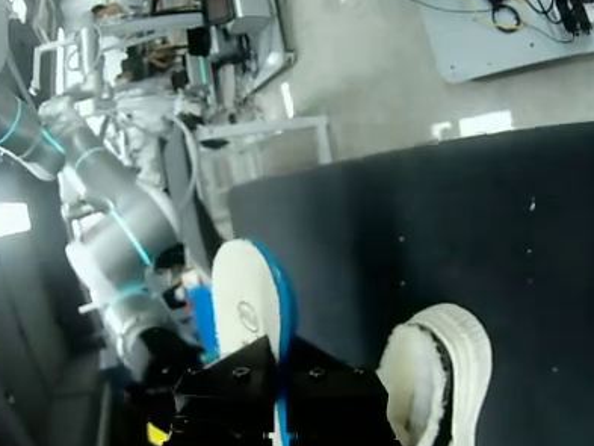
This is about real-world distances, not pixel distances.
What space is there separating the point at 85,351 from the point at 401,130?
202.69 inches

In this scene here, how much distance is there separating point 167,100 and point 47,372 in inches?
150.27

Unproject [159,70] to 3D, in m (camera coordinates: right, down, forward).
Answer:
(-1.491, -1.696, 3.001)

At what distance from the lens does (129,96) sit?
121.09 inches

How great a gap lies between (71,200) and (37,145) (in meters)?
0.971

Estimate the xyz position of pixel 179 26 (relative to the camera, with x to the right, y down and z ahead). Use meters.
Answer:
(-0.732, -1.263, 1.661)

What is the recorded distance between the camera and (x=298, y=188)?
0.420 m

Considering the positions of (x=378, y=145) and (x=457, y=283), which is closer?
(x=457, y=283)

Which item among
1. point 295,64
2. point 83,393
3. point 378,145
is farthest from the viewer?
point 83,393

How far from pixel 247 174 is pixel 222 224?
1091 mm

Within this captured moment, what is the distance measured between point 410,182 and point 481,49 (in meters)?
0.759

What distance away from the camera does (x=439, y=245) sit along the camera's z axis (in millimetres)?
230

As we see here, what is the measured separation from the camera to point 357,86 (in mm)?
1273

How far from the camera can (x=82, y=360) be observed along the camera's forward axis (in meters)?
3.730

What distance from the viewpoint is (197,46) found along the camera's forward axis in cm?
194.8

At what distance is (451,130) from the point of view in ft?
3.039

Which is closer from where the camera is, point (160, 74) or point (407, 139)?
point (407, 139)

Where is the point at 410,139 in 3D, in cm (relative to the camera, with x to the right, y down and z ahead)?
(42.0, -30.5, 110.0)

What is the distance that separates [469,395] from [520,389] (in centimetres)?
4.2

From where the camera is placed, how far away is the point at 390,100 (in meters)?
1.128

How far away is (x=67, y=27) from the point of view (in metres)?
3.175

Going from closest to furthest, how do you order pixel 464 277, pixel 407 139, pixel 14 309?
pixel 464 277 < pixel 407 139 < pixel 14 309

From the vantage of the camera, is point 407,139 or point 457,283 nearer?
point 457,283
